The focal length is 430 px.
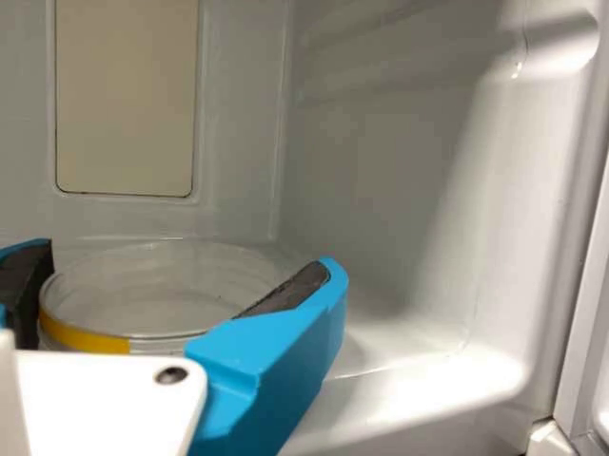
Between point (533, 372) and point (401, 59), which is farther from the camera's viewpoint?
point (401, 59)

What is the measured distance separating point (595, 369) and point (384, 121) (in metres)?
0.154

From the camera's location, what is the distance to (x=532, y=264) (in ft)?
0.535

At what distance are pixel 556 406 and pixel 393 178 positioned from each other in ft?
0.425

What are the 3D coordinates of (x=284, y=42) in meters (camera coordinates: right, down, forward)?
(-0.015, -0.145, 0.337)

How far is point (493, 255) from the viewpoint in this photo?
179 mm

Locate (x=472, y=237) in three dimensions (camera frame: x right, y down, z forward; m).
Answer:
(0.074, 0.004, 0.189)

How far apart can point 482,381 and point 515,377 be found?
1.2cm

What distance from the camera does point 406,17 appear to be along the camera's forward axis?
225 millimetres

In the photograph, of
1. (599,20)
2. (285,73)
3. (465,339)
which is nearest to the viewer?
(599,20)

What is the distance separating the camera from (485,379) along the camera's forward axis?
0.168 metres

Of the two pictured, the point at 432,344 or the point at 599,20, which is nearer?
the point at 599,20

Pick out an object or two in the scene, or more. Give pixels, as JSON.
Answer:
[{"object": "petri dish", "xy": [191, 286]}]

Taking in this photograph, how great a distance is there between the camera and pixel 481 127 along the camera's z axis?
7.23 inches

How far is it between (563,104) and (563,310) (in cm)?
7.5

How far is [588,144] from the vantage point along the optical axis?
0.149m

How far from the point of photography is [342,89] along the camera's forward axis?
11.09 inches

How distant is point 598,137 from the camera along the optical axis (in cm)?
14.8
